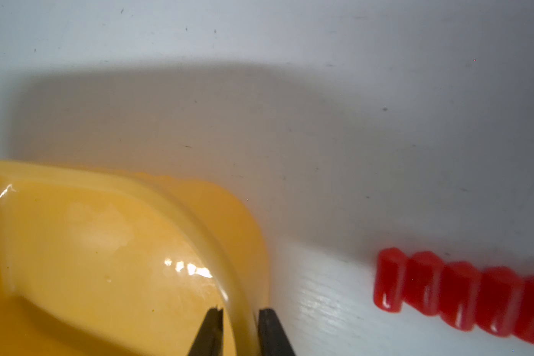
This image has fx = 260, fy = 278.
To line the gripper up with the yellow tray at (52, 277), it needs to move 5.3 inches left.
Along where the gripper points, the separation between its tips and the yellow tray at (52, 277) is 3.0 inches.
